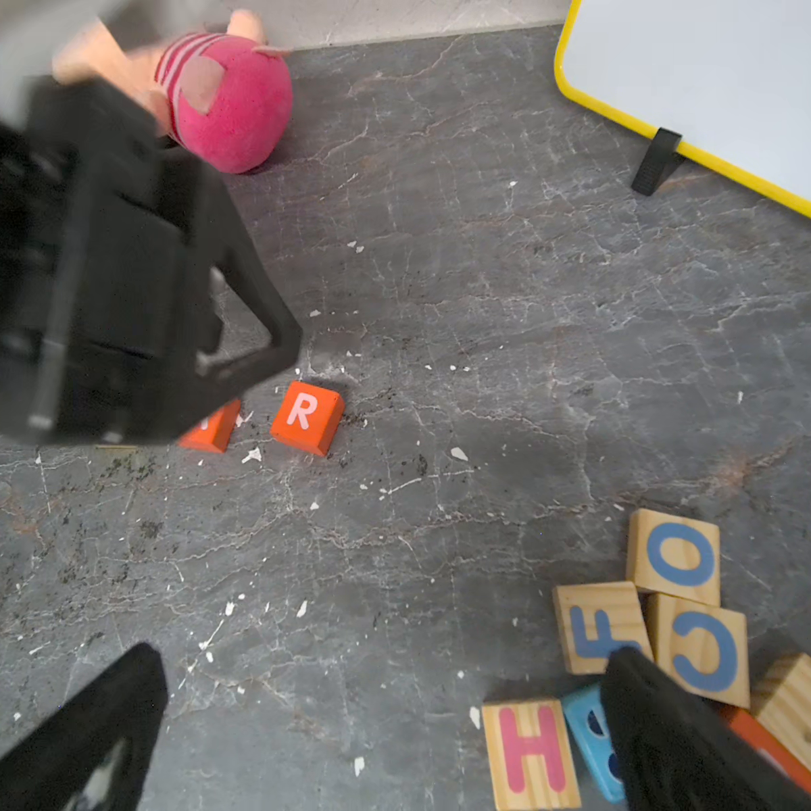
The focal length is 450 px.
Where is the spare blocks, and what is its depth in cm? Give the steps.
Location: (677, 560)
Opposite edges: (668, 594), (685, 518)
Span in the image = sqrt((685 - 668)^2 + (594 - 518)^2) = 78 px
Physical span: about 3.0 cm
Depth = focal length * physical span / span in the image = 450 * 3.0 / 78 = 17.3 cm
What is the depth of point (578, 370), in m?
0.24
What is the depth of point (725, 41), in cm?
22.8
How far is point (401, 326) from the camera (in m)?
0.27
